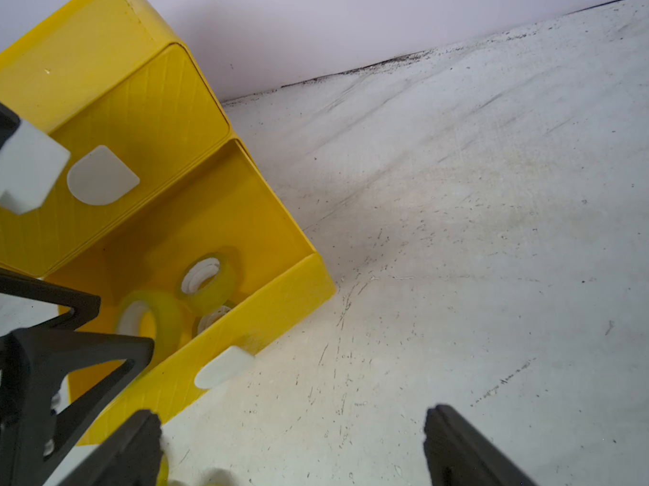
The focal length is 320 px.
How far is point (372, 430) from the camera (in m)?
0.260
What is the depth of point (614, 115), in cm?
31.3
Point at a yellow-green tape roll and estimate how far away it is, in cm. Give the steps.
Pixel: (203, 296)
Opposite edges: (185, 302), (231, 266)
Span in pixels = √((231 - 185)² + (302 - 266)²) = 58 px
Physical span ≈ 4.4 cm
Distance from the camera = focal length · physical span / span in pixels = 320 · 4.4 / 58 = 24.3 cm
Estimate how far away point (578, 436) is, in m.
0.219
